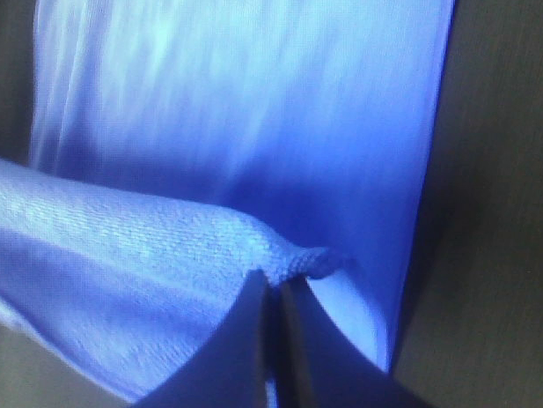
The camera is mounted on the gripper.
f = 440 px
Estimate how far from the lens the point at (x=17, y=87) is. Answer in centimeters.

Around 34.0 centimeters.

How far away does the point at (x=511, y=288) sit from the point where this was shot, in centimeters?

Around 17.9 centimeters.

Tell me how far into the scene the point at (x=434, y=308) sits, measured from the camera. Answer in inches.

Around 7.7 inches.

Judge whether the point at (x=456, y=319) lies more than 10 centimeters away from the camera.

Yes.

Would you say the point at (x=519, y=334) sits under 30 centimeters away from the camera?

Yes.

